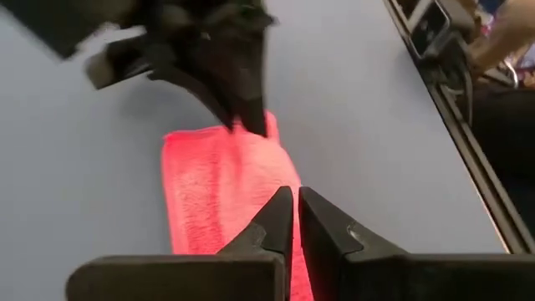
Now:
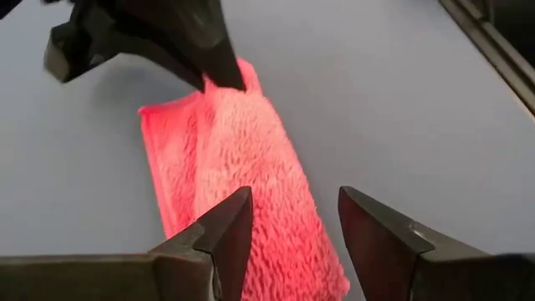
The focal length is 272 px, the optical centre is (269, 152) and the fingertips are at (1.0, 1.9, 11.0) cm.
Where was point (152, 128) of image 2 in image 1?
[172, 153]
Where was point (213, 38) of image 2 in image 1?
[252, 92]
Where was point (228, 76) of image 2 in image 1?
[257, 124]
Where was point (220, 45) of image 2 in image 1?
[256, 99]
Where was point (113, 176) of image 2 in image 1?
[124, 188]
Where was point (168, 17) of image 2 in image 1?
[220, 64]
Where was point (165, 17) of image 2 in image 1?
[218, 64]
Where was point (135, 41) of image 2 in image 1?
[183, 75]
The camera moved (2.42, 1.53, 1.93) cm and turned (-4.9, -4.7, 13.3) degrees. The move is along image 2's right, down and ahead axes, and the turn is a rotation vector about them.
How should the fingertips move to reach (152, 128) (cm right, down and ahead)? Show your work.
Match in image 1: (172, 153)
Lens distortion: small
With the camera's turn undone = (172, 153) rotated by (4.9, 4.7, -13.3) degrees = (196, 149)
Disparity in x = 196 - 152 = 44 px
Pixels from centre = 196 - 269 = -73 px
Depth = (focal length × move right - pixels from centre × move ahead) / disparity = (272 × 2.42 - (-73) × 1.93) / 44 = (658.24 - (-140.89)) / 44 = 799.13 / 44 = 18.2 cm
Right of the camera = (x - centre x) × depth / focal length = (152 - 269) × 18.2 / 272 = -7.8 cm
Down from the camera = (y - centre y) × depth / focal length = (128 - 152) × 18.2 / 272 = -1.6 cm
Offset = (right, down, depth) - fingertips = (-7.8, -1.6, 18.2) - (1.0, 1.9, 11.0) = (-8.8, -3.5, 7.2) cm
If I closed now, would that point be between the fingertips? no
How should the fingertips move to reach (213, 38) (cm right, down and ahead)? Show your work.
Match in image 1: (252, 92)
Lens distortion: small
With the camera's turn undone = (252, 92) rotated by (4.9, 4.7, -13.3) degrees = (258, 71)
Disparity in x = 258 - 213 = 45 px
Pixels from centre = 258 - 269 = -11 px
Depth = (focal length × move right - pixels from centre × move ahead) / disparity = (272 × 2.42 - (-11) × 1.93) / 45 = (658.24 - (-21.23)) / 45 = 679.47 / 45 = 15.1 cm
Right of the camera = (x - centre x) × depth / focal length = (213 - 269) × 15.1 / 272 = -3.1 cm
Down from the camera = (y - centre y) × depth / focal length = (38 - 152) × 15.1 / 272 = -6.3 cm
Offset = (right, down, depth) - fingertips = (-3.1, -6.3, 15.1) - (1.0, 1.9, 11.0) = (-4.1, -8.2, 4.1) cm
If I closed now, would that point be between the fingertips? no
